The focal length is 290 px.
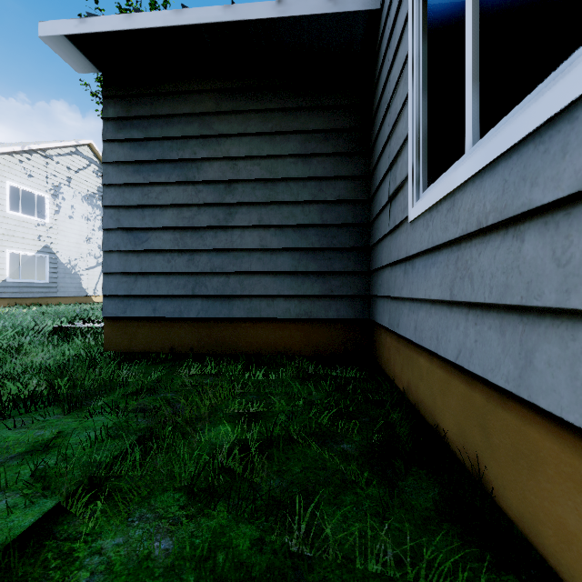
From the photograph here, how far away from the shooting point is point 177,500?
1.05m

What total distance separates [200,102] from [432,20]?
2.49 metres

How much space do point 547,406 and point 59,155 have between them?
68.1 ft

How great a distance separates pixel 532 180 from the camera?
0.76m

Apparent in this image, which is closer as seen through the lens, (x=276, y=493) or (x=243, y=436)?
(x=276, y=493)

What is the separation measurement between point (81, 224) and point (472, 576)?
20812 mm

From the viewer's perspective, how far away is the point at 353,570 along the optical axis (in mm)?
746

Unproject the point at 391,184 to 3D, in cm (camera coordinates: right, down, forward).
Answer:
(76, -80, 219)

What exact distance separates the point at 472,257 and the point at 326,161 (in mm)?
2399

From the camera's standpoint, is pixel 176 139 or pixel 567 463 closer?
pixel 567 463

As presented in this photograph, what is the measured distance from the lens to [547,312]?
2.36 ft

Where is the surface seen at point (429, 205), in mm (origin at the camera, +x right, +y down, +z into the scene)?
(683, -423, 1433)

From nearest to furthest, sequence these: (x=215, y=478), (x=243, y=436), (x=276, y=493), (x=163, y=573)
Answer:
1. (x=163, y=573)
2. (x=276, y=493)
3. (x=215, y=478)
4. (x=243, y=436)

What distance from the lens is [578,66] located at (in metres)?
0.62

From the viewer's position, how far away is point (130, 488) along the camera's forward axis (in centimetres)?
102

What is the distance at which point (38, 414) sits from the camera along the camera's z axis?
1.70m

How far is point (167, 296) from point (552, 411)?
3248 millimetres

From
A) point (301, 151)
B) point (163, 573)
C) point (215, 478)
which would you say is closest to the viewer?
point (163, 573)

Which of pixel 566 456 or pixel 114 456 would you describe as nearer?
pixel 566 456

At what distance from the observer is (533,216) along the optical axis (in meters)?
0.77

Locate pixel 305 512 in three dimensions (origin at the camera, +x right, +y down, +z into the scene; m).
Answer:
(0.05, 0.75, 0.99)

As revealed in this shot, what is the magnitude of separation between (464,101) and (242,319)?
258 centimetres

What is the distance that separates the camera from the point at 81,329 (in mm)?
4707
